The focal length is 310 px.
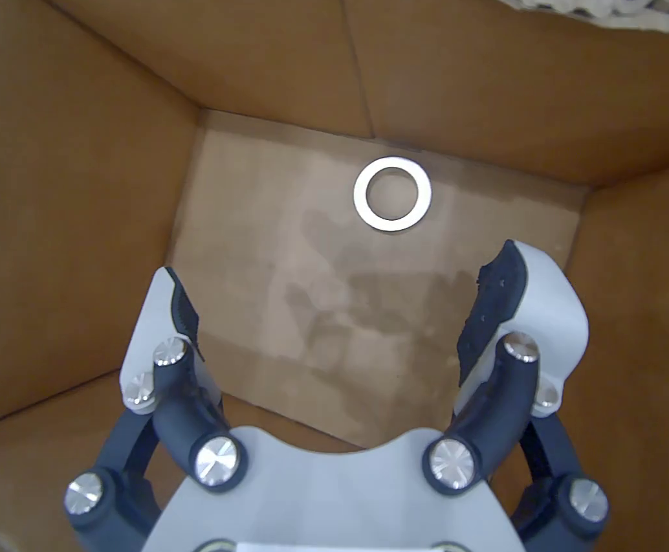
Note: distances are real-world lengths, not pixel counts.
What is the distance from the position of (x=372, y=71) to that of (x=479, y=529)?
0.493 ft

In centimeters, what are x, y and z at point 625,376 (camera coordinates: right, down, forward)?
(12.6, 4.4, 12.4)

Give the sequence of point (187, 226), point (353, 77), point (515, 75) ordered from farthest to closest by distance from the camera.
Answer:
point (187, 226) > point (353, 77) > point (515, 75)

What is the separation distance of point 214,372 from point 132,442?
0.184 m

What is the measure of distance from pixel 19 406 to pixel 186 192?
0.171 metres

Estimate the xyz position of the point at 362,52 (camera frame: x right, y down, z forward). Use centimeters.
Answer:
(1.0, -8.8, 11.2)

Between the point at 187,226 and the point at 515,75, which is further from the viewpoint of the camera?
the point at 187,226

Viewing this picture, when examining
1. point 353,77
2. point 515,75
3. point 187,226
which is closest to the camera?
point 515,75

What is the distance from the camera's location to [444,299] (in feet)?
0.696

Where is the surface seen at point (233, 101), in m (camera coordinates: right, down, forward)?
(-0.071, -0.121, 0.204)

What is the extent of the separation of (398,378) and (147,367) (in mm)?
173

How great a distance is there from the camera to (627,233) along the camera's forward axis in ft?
0.461

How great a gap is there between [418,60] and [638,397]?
16.1 cm

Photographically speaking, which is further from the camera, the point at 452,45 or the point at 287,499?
the point at 452,45

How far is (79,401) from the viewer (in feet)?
0.657

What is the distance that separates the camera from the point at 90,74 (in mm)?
152

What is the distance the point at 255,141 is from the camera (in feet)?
0.758

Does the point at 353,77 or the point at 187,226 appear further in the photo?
the point at 187,226

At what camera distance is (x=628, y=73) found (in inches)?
3.03

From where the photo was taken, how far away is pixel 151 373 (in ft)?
0.285

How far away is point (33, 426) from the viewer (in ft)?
0.561

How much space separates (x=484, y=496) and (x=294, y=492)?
0.116 ft

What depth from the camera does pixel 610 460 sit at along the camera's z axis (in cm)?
12.2
